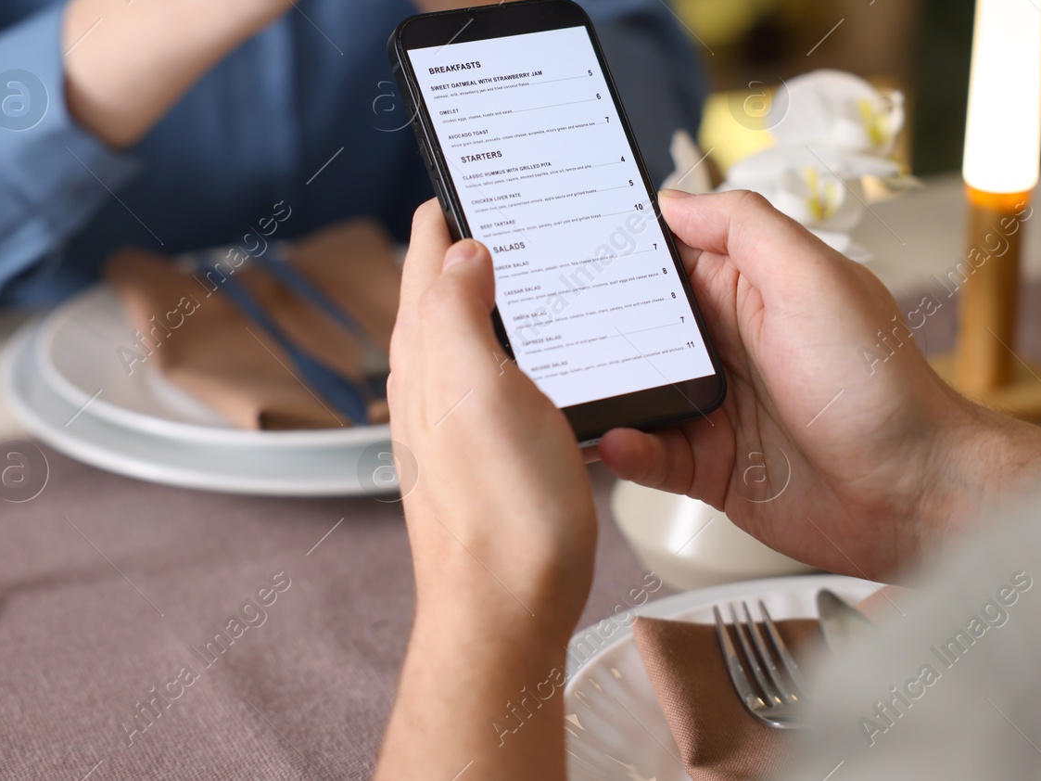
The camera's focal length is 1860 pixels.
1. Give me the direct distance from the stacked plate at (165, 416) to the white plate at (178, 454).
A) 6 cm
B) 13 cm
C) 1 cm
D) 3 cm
D) 3 cm
